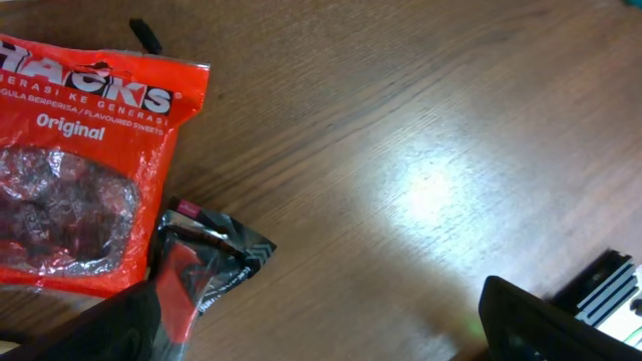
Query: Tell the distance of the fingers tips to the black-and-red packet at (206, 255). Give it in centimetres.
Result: 16.0 cm
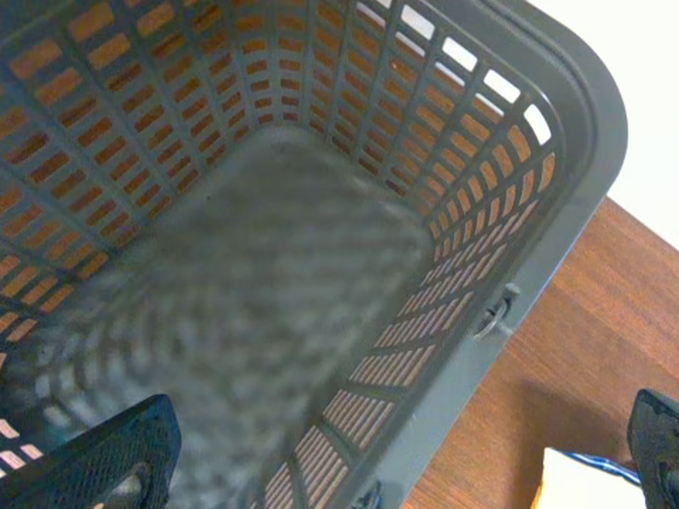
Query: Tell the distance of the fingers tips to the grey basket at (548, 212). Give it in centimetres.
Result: 17.4 cm
